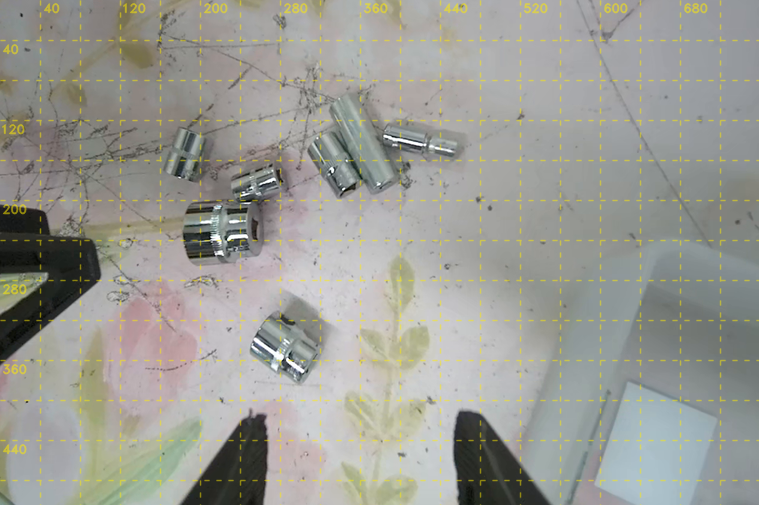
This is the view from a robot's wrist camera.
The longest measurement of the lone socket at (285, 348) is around 0.031m.
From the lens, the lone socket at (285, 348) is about 0.195m away.
